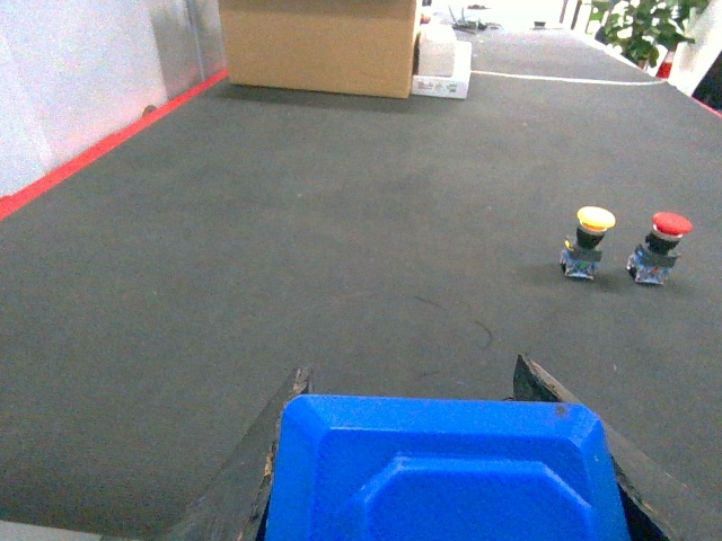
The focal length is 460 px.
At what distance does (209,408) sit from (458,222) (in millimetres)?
408

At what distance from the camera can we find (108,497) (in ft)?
1.055

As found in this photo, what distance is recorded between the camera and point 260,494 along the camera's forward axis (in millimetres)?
64

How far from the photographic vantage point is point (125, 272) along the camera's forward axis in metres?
0.520

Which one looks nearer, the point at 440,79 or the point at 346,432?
the point at 346,432

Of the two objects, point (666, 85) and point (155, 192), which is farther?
point (666, 85)

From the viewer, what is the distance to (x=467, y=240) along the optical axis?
597 mm

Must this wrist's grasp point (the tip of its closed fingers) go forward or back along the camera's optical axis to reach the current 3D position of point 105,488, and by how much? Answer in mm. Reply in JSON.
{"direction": "forward", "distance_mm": 226}

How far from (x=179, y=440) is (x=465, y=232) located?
423 mm

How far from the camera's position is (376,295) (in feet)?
1.637

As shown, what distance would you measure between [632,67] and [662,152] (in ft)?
2.777

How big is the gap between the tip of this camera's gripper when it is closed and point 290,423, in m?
0.035

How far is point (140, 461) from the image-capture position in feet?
1.122

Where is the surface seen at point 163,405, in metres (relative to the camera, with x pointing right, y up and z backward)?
(-0.173, -0.103, -0.379)

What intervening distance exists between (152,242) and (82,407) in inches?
9.86

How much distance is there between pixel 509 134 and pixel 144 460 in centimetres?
87.5

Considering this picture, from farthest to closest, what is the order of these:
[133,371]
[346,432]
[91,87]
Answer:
1. [91,87]
2. [133,371]
3. [346,432]

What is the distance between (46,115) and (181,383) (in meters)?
0.602

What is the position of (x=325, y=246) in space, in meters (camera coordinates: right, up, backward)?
(-0.057, 0.045, -0.575)

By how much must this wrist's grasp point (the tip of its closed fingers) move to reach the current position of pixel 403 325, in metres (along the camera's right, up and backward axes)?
(0.024, -0.021, -0.363)

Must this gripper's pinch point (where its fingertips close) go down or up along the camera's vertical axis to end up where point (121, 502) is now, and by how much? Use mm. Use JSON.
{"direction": "down", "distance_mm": 133}

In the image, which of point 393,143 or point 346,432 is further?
point 393,143

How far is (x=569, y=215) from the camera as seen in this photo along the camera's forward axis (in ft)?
2.183

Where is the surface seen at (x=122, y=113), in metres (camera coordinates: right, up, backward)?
(-0.496, 0.338, -0.906)

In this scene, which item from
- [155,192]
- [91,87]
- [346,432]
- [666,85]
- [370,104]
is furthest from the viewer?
[666,85]

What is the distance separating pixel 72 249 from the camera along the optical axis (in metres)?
0.553

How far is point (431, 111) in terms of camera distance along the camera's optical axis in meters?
1.046
